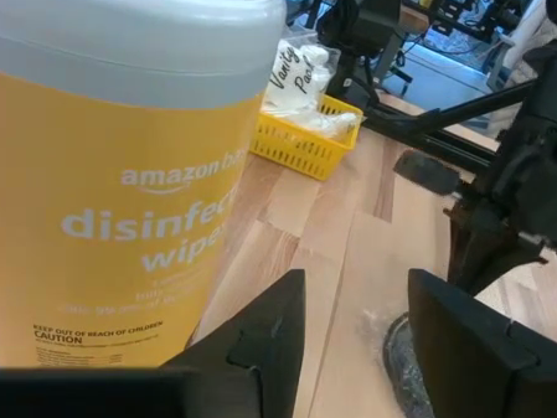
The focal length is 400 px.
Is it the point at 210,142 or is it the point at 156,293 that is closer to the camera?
the point at 210,142

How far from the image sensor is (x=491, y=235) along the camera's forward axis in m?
0.276

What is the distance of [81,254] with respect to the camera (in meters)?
0.141

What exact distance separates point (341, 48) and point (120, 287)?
1.575 feet

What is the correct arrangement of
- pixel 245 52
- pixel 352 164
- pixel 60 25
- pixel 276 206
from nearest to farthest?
pixel 60 25 < pixel 245 52 < pixel 276 206 < pixel 352 164

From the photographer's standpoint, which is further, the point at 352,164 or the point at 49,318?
the point at 352,164

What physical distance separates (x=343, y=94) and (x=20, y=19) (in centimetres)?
52.0

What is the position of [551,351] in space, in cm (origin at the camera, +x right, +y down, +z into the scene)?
(4.3, 2.2, 5.8)

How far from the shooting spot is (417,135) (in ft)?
1.941

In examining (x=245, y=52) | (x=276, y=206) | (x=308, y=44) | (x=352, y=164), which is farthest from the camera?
(x=352, y=164)

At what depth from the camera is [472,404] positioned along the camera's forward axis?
67 millimetres

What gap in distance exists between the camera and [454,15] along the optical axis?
6.578 feet

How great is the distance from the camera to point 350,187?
46.0cm

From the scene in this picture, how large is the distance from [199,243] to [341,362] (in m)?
0.169

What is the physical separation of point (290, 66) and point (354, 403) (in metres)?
0.328

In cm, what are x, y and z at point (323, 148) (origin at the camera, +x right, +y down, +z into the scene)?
(4.8, -6.4, 42.0)

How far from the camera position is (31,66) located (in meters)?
0.101

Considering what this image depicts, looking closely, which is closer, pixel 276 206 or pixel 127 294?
pixel 127 294

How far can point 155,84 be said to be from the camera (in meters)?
0.108

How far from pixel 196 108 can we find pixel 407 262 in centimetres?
31.7

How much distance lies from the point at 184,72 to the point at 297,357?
0.253ft

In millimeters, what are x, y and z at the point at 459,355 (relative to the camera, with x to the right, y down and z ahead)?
(34, 27, 71)

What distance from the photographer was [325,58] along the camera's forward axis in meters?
0.444
